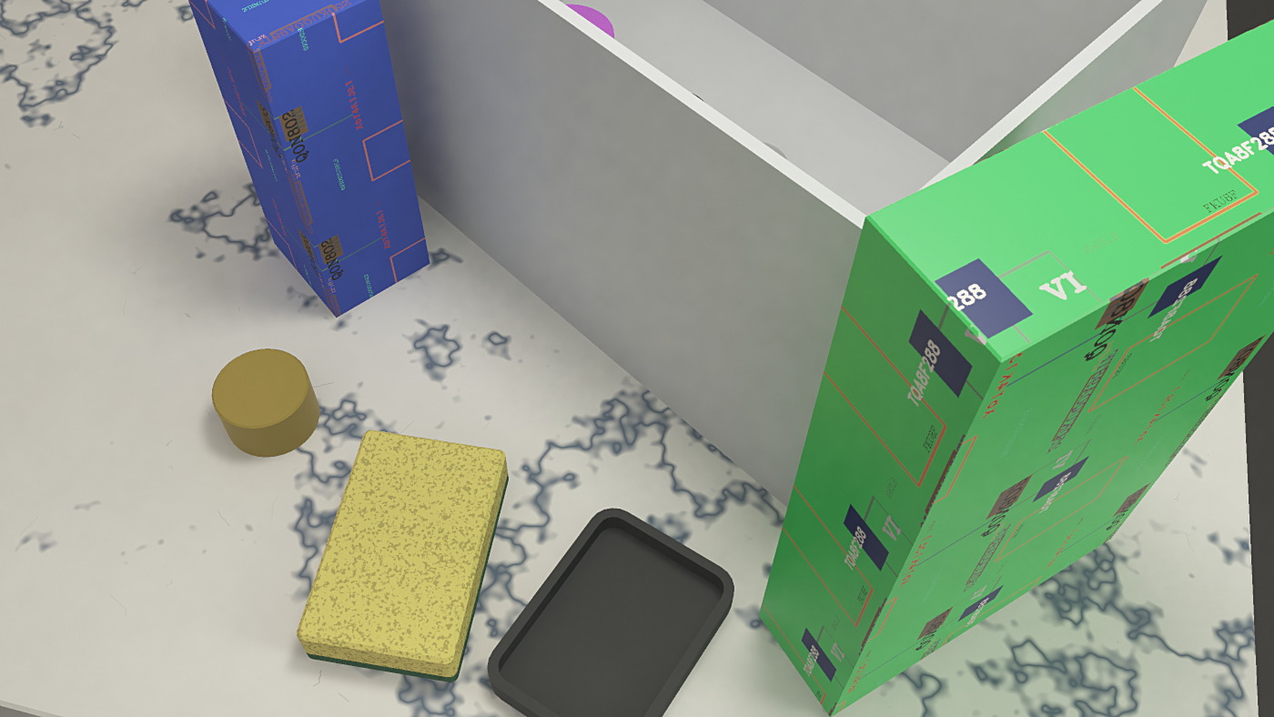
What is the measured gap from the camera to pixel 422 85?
2.096 feet

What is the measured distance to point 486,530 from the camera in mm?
584

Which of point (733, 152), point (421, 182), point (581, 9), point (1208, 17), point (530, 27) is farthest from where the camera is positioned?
point (1208, 17)

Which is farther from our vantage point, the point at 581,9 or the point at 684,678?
the point at 581,9

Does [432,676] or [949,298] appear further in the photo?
[432,676]

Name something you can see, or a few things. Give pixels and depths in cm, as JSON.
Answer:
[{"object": "tray", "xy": [612, 625], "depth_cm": 58.1}]

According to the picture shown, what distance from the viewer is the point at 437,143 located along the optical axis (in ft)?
2.198

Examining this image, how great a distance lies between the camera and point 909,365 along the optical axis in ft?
1.179

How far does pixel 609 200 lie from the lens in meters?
0.566

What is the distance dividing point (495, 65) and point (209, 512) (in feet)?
0.876

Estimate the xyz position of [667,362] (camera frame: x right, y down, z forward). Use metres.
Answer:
(0.016, 0.002, 0.623)

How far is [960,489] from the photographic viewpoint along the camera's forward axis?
0.389 m

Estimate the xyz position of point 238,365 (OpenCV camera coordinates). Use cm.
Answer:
(-20.6, 0.4, 62.7)

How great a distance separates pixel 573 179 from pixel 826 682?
0.856ft

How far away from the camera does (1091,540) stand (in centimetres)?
58.7

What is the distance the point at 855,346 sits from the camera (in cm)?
38.4

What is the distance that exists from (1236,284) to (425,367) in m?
0.417

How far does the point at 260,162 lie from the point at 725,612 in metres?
0.329
